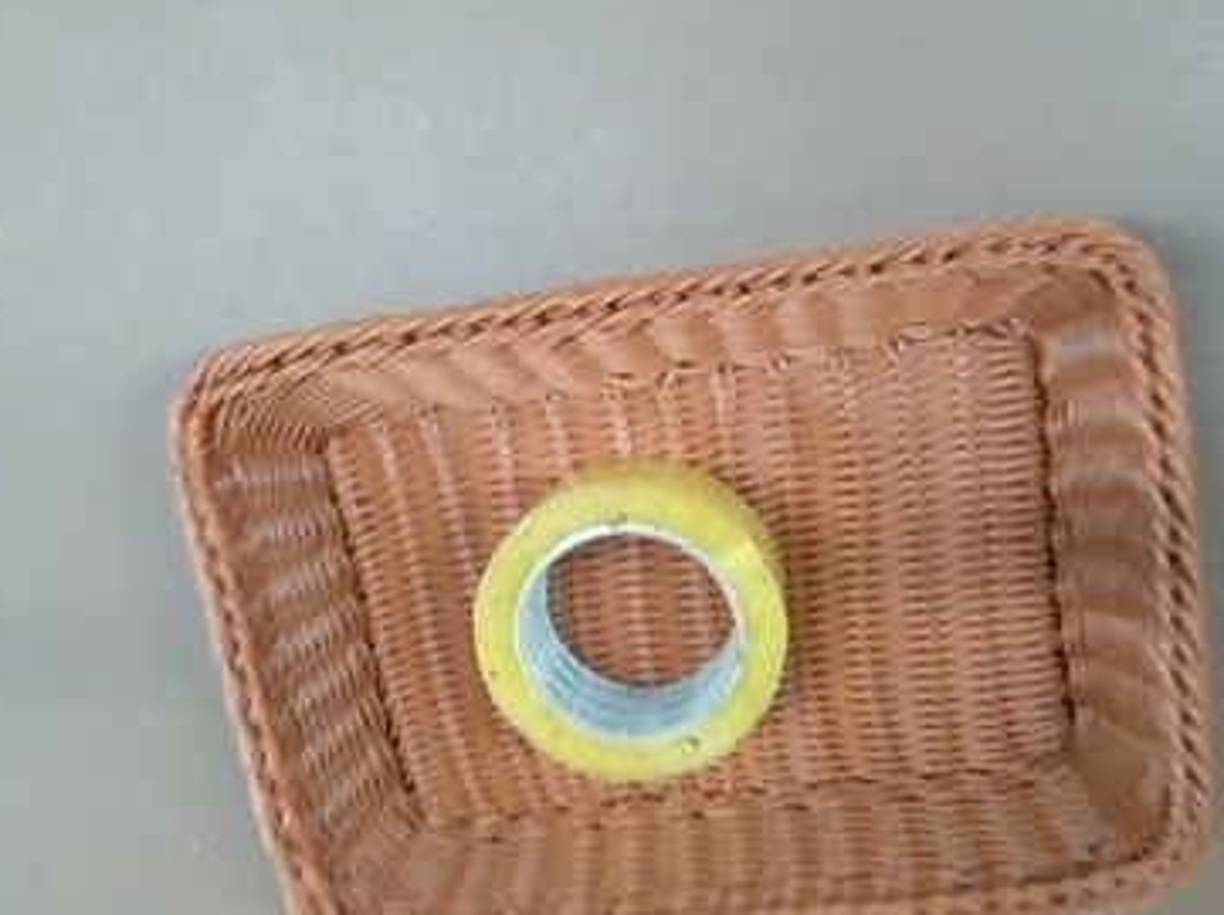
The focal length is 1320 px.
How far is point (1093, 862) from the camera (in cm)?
47.8
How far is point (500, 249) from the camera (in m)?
0.497
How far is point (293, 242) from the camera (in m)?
0.504
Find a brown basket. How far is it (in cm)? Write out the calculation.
Position in the image: (944, 415)
Edges: (229, 679), (1193, 548)
Apparent size = √((1193 − 229)² + (679 − 548)²) = 973 px
Actual size ≈ 34.4 cm
Depth = focal length × actual size ÷ apparent size = 1320 × 34.4 ÷ 973 = 46.7 cm
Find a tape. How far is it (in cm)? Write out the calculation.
Position in the image: (612, 730)
Edges: (630, 462), (630, 777)
Apparent size = 777 − 462 = 315 px
Actual size ≈ 11.7 cm
Depth = focal length × actual size ÷ apparent size = 1320 × 11.7 ÷ 315 = 49.0 cm
